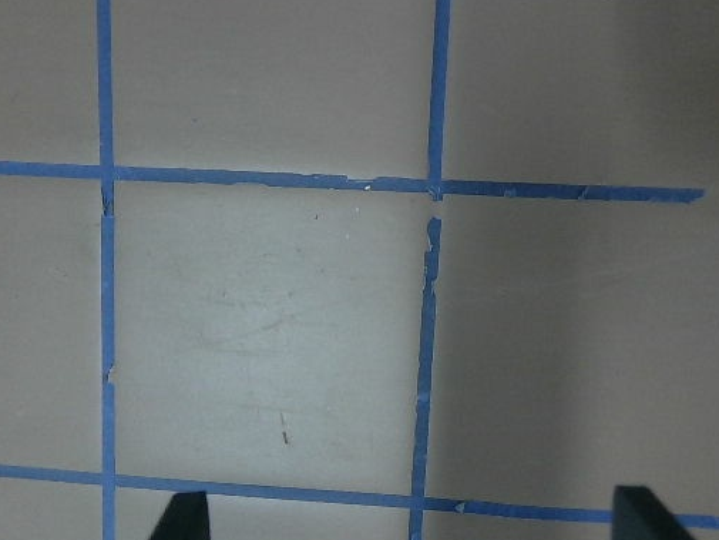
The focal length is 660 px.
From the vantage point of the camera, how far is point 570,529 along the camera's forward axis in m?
0.497

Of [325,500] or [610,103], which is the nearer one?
[610,103]

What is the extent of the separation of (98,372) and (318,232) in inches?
7.91

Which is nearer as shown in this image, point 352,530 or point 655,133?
point 655,133

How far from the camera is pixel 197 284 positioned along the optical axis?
0.488 metres

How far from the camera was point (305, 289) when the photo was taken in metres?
0.483

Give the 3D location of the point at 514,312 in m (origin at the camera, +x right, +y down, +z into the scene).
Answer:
(0.112, 0.031, 0.476)

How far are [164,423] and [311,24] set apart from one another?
0.315 m

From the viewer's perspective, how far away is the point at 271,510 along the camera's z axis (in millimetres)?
510

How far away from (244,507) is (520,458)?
21.4 cm

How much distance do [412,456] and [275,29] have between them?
1.068 ft

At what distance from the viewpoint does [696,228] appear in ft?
1.505

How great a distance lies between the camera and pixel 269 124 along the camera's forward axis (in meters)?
0.467

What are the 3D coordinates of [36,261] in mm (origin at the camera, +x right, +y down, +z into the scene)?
(-243, -6, 493)

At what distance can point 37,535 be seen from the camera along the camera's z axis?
527 mm

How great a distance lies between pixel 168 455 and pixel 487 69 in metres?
0.371

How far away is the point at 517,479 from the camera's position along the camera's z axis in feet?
1.621

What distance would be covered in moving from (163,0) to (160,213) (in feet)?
0.488

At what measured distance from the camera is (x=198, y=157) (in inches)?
18.64

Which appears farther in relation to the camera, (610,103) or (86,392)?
(86,392)

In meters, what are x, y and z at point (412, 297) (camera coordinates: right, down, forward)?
(0.038, 0.020, 0.478)
